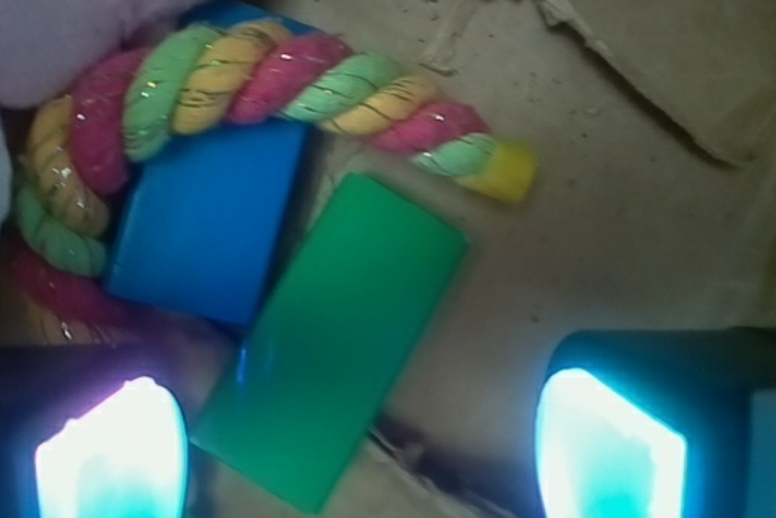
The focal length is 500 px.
width of the green block @ [287, 416] (inches): 1.2
the green block @ [287, 416] end-to-end length (inches): 2.6
measured distance the blue block @ [194, 248] to the green block @ [287, 416] (inches): 1.6
estimated depth of the green block @ [287, 416] (inches): 4.0
